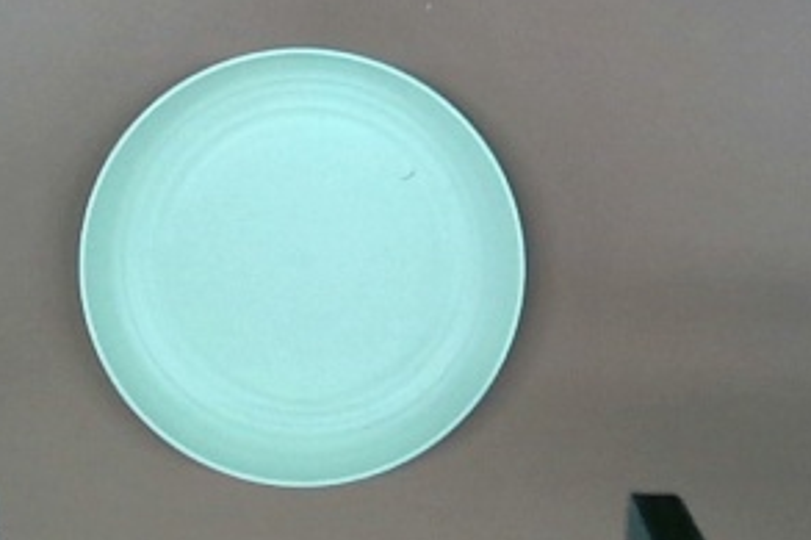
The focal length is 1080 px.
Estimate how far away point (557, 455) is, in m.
0.576
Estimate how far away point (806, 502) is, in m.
0.579
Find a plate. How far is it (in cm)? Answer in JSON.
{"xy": [303, 264], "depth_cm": 56.1}
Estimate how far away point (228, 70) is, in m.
0.546
